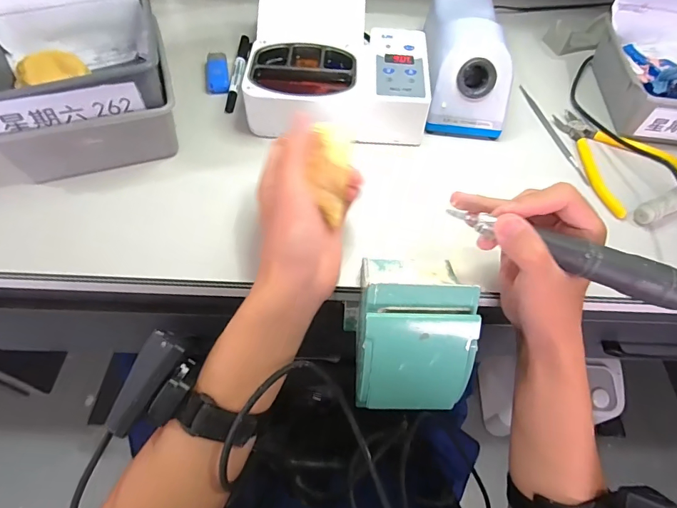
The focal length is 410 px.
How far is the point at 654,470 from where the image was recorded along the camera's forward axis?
3.384 feet

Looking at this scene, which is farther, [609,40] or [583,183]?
[609,40]

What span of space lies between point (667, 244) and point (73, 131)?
1.810ft

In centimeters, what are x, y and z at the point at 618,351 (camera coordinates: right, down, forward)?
(33.7, 11.7, 48.2)

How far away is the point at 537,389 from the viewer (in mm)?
316

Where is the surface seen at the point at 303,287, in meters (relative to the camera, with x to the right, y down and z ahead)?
(-0.024, 0.023, 0.302)

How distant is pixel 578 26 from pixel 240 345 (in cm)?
64.6

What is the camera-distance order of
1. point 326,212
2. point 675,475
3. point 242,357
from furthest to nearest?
point 675,475 → point 326,212 → point 242,357

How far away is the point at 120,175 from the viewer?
0.404 metres

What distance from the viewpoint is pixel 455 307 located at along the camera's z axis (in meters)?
0.272

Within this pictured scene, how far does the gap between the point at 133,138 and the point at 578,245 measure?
0.377 m

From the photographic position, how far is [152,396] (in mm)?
297

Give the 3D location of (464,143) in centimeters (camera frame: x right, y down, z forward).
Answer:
(14.2, -12.4, 44.7)

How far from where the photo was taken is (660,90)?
45.2 cm

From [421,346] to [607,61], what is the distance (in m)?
0.474

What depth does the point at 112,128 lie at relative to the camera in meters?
0.370

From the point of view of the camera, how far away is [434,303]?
26.9 centimetres

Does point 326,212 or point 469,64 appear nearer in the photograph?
point 326,212

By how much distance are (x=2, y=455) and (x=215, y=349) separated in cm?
132.1

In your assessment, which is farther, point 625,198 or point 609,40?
point 609,40

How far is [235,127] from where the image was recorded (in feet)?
1.473

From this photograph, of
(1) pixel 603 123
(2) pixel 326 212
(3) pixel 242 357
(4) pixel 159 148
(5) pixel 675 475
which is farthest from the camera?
(5) pixel 675 475

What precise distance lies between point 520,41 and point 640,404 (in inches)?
40.10
